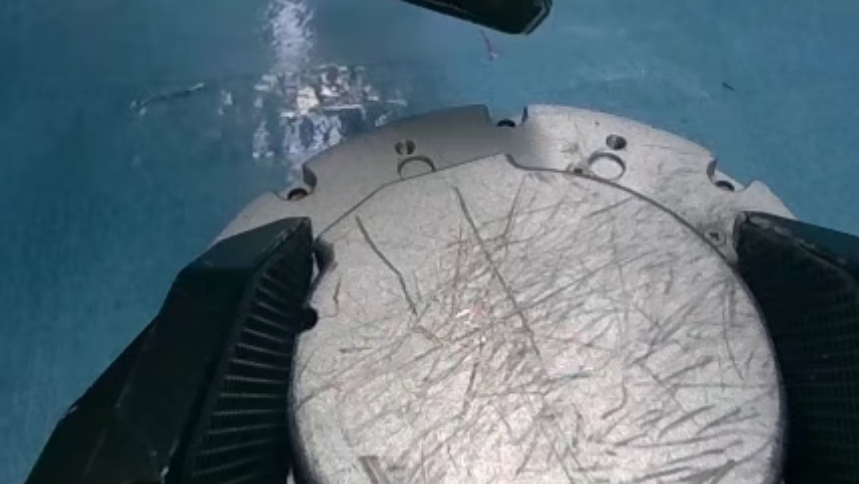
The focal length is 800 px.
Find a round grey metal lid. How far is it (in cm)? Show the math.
Pixel: (536, 386)
Edges: (293, 389), (779, 402)
Apparent span = √((779 − 293)² + (402 − 389)²) = 486 px
True span ≈ 5.1 cm
Distance = focal length × true span ÷ apparent span = 800 × 5.1 ÷ 486 = 8.4 cm
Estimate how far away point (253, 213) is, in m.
0.110
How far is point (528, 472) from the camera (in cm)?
7.9
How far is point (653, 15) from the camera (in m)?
0.226
